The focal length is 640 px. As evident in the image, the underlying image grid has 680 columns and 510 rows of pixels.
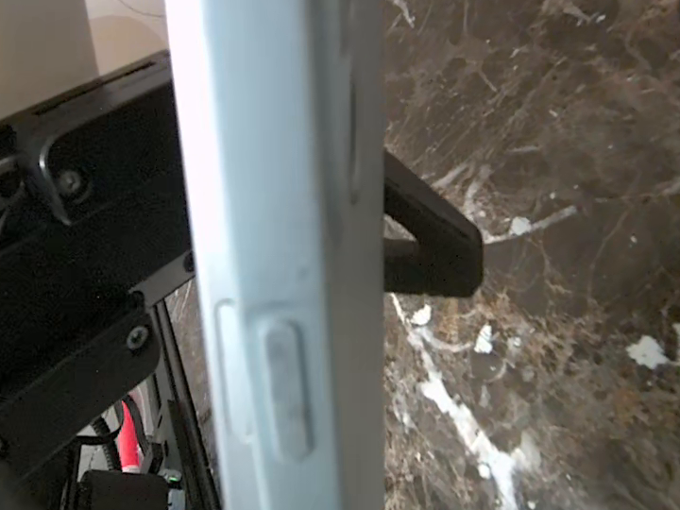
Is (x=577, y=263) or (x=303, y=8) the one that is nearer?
(x=303, y=8)

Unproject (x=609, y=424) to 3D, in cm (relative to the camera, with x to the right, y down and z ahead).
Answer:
(7.3, 4.2, 17.4)

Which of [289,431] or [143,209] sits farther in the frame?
[143,209]

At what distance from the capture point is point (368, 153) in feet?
0.217

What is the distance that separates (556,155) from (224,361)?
170 mm

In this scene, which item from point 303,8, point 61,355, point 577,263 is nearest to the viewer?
point 303,8

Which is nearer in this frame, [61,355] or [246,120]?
[246,120]

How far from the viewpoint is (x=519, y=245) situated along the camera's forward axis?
21.7 centimetres

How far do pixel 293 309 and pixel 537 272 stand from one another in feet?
0.520

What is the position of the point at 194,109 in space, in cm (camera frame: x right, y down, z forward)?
(-1.3, -1.3, 5.8)

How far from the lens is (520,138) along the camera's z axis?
228 mm

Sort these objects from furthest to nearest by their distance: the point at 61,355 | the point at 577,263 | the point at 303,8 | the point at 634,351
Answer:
the point at 577,263, the point at 634,351, the point at 61,355, the point at 303,8

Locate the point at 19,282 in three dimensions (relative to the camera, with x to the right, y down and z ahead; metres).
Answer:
(-0.072, 0.005, 0.145)

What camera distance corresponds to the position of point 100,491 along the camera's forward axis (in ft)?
1.304

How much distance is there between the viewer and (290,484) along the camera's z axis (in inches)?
2.87

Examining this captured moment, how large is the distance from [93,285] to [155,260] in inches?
0.69

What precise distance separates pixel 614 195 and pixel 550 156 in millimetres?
32

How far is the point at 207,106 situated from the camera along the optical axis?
0.186ft

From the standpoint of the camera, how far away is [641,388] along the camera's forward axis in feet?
0.551

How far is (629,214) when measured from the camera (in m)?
0.181

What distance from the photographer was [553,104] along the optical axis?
8.50 inches

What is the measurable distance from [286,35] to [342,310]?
2.7 centimetres
